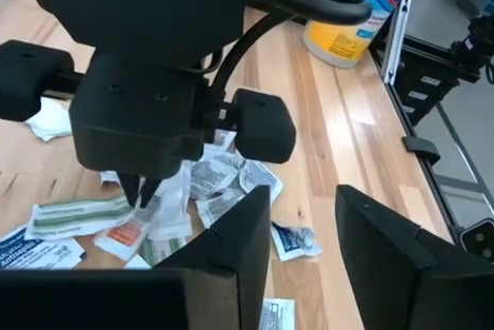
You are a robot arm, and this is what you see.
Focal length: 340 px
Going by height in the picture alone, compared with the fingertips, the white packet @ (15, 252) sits lower.
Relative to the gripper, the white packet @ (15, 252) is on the left.
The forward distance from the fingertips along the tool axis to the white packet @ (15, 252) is 8.9 cm.
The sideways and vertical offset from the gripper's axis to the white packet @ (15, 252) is 18.3 cm left and 9.0 cm down.
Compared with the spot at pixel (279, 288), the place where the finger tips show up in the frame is higher.
